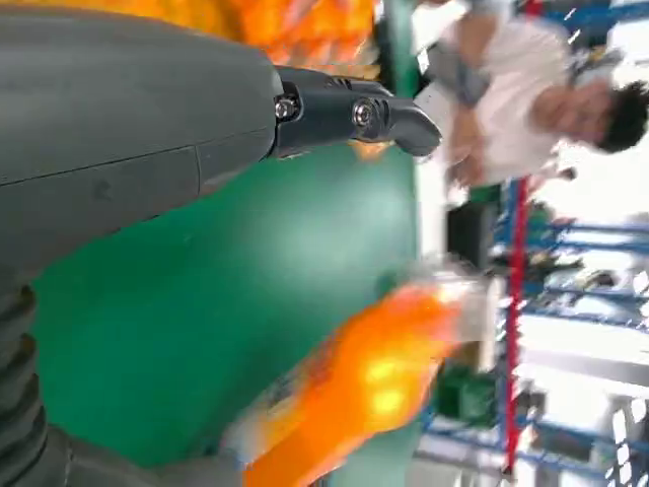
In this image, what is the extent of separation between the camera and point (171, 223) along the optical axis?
14.05 inches

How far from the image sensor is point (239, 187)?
430 millimetres

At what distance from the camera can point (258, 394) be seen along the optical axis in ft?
1.558

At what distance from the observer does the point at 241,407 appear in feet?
1.481

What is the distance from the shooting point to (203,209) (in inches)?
15.27
